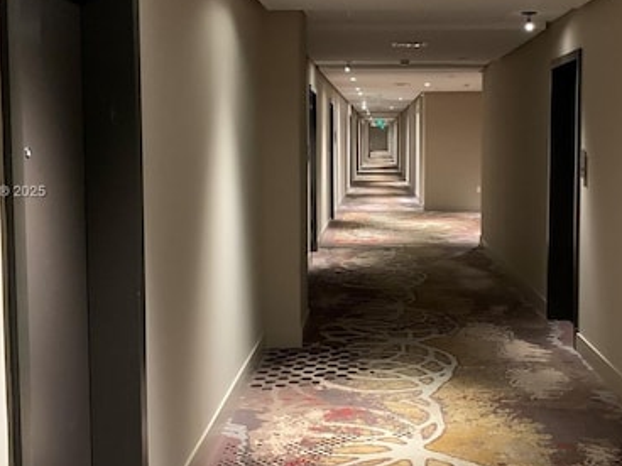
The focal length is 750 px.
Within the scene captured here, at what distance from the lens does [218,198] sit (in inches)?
154

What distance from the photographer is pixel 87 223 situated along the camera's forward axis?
256 cm

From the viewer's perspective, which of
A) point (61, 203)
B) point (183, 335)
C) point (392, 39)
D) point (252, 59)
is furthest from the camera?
point (392, 39)

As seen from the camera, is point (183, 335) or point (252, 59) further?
point (252, 59)

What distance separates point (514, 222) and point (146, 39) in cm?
583

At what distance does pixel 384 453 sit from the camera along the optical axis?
369cm

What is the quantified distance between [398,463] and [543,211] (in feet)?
11.6

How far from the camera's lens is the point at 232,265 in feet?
14.1

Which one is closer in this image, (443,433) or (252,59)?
(443,433)

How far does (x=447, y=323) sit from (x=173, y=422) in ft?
11.5

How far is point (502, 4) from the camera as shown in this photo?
195 inches

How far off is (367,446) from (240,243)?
57.1 inches

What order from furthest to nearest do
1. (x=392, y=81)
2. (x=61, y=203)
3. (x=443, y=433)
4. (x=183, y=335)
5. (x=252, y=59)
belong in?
(x=392, y=81) > (x=252, y=59) > (x=443, y=433) > (x=183, y=335) > (x=61, y=203)

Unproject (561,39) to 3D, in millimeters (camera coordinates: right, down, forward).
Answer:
(1975, -1523, 5733)

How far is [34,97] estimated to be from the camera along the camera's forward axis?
215 cm

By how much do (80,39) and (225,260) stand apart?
1842 millimetres

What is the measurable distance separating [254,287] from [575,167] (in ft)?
8.80

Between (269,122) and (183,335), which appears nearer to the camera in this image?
(183,335)

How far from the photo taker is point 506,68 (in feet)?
26.8

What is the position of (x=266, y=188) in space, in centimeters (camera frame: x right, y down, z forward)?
(-32, -33, 547)

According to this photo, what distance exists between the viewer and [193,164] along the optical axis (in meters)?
3.38

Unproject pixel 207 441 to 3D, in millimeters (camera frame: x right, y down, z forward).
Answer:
(-488, 990, 3699)

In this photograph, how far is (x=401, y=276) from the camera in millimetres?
8250
